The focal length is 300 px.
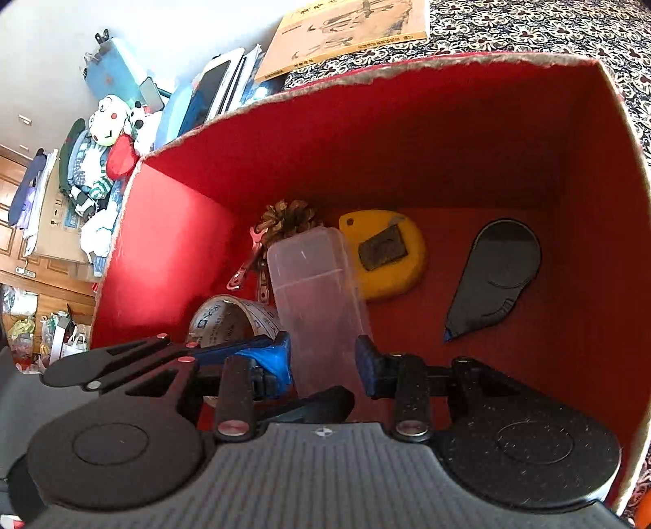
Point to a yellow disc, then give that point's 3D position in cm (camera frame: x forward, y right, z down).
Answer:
(386, 252), at (18.6, 3.8, -0.8)

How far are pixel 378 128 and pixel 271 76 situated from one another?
1.050 ft

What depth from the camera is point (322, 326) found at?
0.150 metres

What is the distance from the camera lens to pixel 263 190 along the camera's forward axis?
0.223 metres

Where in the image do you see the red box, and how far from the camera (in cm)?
[407, 134], 12.8 cm

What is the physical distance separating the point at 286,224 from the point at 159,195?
4.37 inches

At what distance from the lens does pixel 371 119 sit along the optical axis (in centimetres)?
12.4

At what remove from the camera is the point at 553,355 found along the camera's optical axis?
129 mm

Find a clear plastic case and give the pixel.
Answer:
(321, 301)

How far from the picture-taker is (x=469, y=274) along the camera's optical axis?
6.50 inches

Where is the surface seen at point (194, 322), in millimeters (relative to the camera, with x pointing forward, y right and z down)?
(210, -99, 43)

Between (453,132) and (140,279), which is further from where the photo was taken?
(140,279)

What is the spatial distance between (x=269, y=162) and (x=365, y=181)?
6.0 centimetres

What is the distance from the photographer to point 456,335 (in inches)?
6.37

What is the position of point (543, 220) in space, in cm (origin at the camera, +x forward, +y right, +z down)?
(15.0, 13.4, -2.7)

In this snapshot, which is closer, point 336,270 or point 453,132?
point 453,132

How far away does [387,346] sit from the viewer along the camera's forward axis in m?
0.190

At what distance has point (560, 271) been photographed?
0.132 m

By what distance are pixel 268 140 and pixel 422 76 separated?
0.307 feet
